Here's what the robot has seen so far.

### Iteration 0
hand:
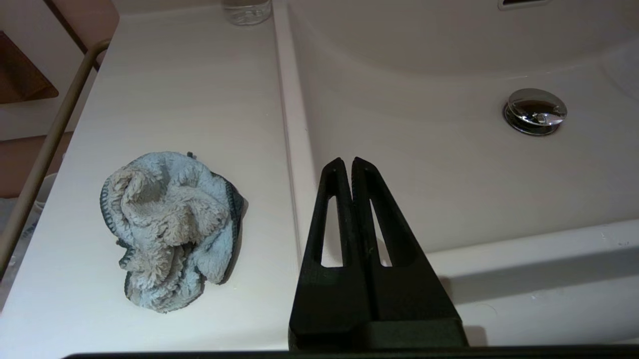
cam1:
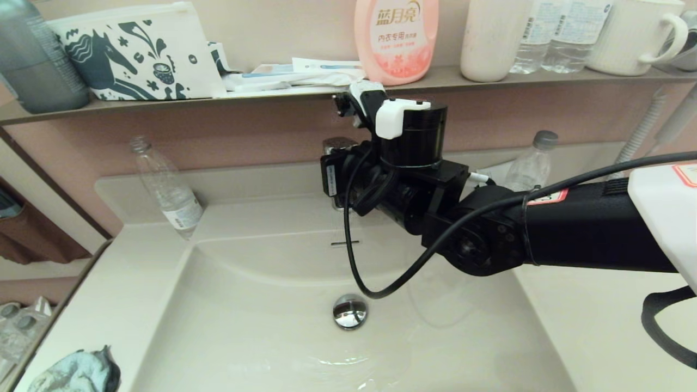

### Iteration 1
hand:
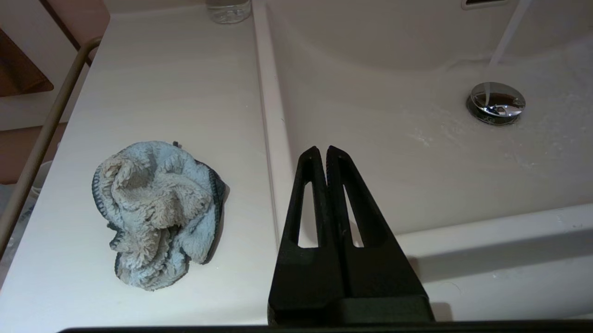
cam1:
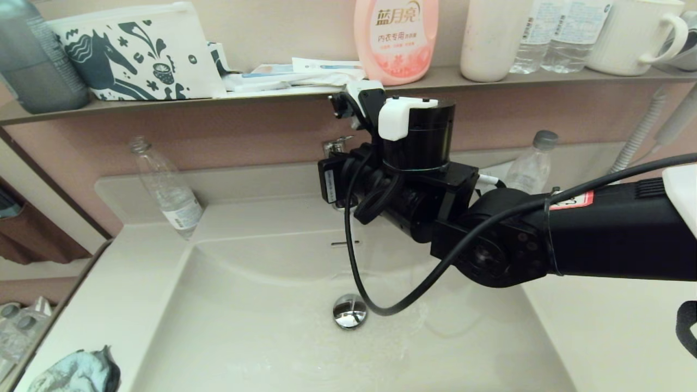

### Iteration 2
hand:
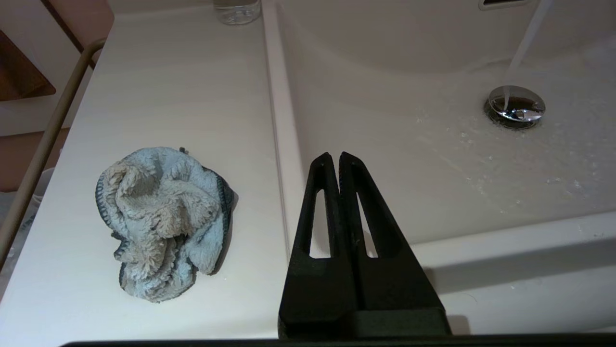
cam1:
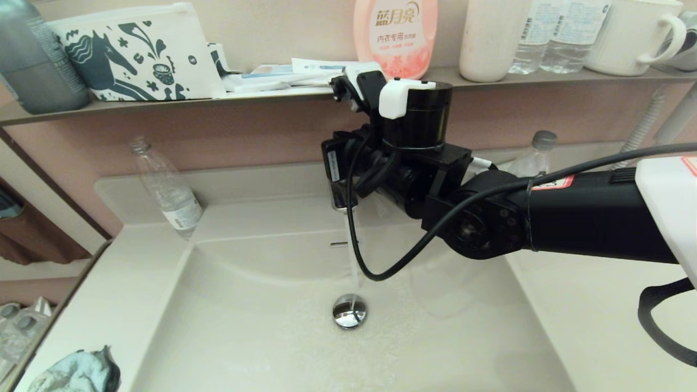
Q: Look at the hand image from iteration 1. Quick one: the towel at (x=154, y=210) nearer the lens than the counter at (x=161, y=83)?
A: yes
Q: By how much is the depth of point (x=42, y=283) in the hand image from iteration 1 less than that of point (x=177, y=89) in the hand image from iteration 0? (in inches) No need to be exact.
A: 6
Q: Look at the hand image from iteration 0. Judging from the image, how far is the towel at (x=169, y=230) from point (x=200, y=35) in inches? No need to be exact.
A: 14
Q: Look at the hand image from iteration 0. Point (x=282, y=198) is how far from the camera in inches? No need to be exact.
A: 11
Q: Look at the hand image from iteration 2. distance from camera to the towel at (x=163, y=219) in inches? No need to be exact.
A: 8
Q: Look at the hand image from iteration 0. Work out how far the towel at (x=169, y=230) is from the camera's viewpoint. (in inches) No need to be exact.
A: 8
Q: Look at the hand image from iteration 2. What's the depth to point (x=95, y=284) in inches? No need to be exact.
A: 9
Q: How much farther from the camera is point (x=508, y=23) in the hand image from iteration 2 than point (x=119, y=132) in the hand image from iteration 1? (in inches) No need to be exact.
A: 3
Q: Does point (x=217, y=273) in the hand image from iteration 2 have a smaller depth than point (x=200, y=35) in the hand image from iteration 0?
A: yes
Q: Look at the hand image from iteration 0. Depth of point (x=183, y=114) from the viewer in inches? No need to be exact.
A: 14
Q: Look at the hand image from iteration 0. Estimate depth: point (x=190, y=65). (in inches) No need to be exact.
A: 16
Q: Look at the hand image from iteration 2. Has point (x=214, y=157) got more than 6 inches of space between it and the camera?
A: yes
